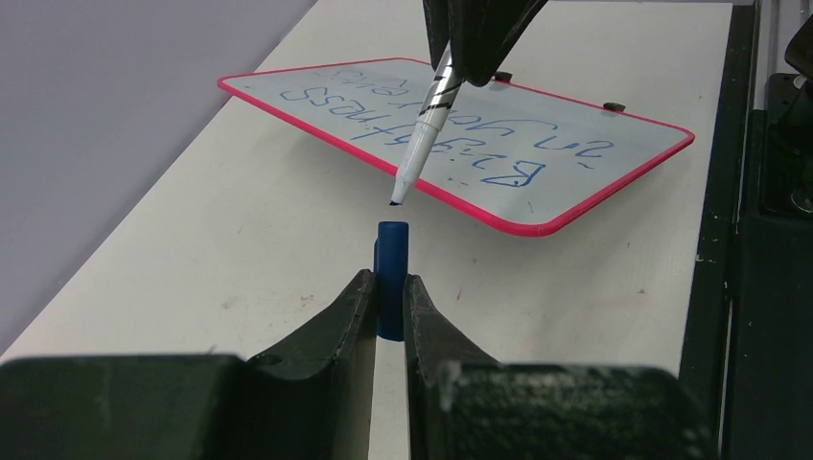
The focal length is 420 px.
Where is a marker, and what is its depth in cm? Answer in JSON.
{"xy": [435, 107], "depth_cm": 14.1}
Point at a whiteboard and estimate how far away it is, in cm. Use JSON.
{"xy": [537, 152], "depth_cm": 32.0}
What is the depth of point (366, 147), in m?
0.311
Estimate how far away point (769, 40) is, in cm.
50.4
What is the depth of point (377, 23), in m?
0.737
